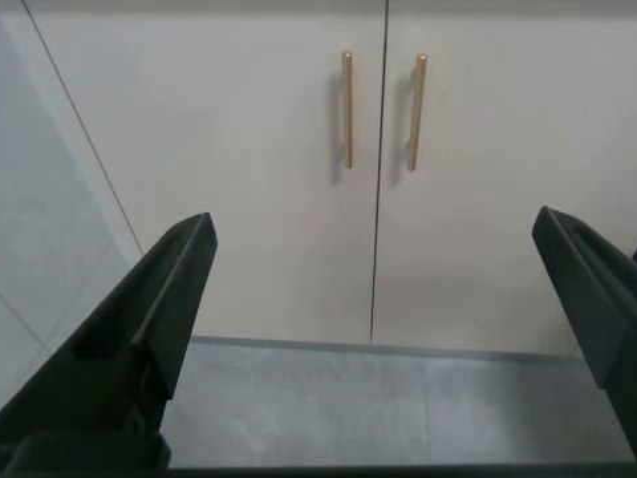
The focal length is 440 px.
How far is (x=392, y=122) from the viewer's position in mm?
528

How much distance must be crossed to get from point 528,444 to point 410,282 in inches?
16.95

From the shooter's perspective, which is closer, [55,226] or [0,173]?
[0,173]

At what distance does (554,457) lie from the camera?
2.600 ft

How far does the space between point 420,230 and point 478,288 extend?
0.177 m

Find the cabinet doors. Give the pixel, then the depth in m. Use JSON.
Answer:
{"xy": [254, 198], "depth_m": 0.631}

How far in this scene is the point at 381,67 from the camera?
481 mm

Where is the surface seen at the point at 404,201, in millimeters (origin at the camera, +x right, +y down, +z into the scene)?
(121, -54, 610)

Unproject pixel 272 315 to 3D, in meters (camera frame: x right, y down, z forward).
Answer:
(-0.088, 0.145, 0.830)

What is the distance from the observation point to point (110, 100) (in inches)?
21.46

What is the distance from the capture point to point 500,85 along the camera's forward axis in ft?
1.578

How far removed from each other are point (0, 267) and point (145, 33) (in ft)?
1.059

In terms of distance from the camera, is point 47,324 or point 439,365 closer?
point 47,324

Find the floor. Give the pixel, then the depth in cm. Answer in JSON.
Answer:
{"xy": [361, 398], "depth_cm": 90.7}

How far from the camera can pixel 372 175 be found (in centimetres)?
58.6

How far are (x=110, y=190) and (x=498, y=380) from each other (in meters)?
0.838

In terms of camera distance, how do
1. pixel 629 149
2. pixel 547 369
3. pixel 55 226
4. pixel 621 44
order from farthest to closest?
pixel 547 369 → pixel 55 226 → pixel 629 149 → pixel 621 44

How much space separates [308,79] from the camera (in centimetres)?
49.9

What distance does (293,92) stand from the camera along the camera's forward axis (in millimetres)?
513
